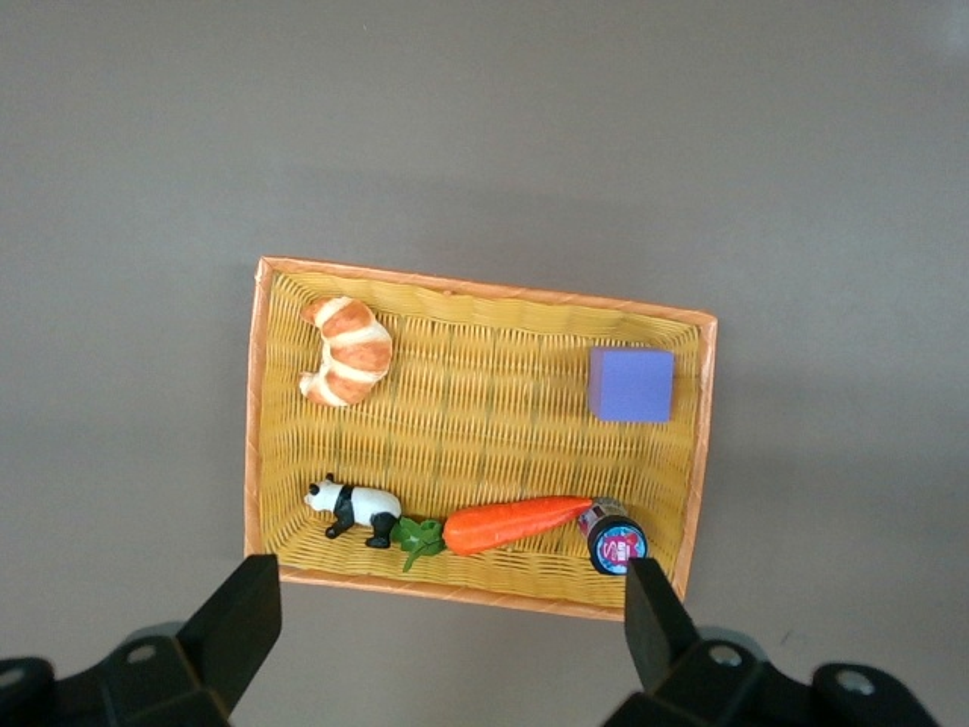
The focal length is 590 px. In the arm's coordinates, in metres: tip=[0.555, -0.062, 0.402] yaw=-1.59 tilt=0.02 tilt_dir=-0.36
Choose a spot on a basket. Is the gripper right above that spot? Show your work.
Basket: pixel (476, 420)
Spot straight below the gripper: (476, 406)
Gap right in the picture ≈ -0.001 m
Gap up in the picture ≈ -0.013 m
Picture right, in the arm's axes = (cos(yaw), sin(yaw)) = (cos(-1.59), sin(-1.59)) = (-0.019, -1.000)
Picture up, in the arm's axes = (-sin(yaw), cos(yaw)) = (1.000, -0.019)
Move = gap right × picture right + gap up × picture up = -0.001 × (-0.019, -1.000) + (-0.013) × (1.000, -0.019) = (-0.013, 0.001) m
Goal = tip + move = (0.555, -0.062) + (-0.013, 0.001) = (0.542, -0.061) m
Length of the move = √((-0.013)² + 0.001²) = 0.013 m
Lined up (within 0.02 m)? 0.013 < 0.02, so yes
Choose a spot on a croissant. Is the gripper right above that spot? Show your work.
Croissant: pixel (358, 349)
Spot straight below the gripper: (476, 406)
Gap right in the picture ≈ -0.101 m
Gap up in the picture ≈ 0.058 m
Picture right, in the arm's axes = (cos(yaw), sin(yaw)) = (cos(-1.59), sin(-1.59)) = (-0.019, -1.000)
Picture up, in the arm's axes = (-sin(yaw), cos(yaw)) = (1.000, -0.019)
Move = gap right × picture right + gap up × picture up = -0.101 × (-0.019, -1.000) + 0.058 × (1.000, -0.019) = (0.060, 0.100) m
Goal = tip + move = (0.555, -0.062) + (0.060, 0.100) = (0.615, 0.038) m
Length of the move = √(0.060² + 0.100²) = 0.117 m
Lined up (within 0.02 m)? 0.117 ≥ 0.02, so no
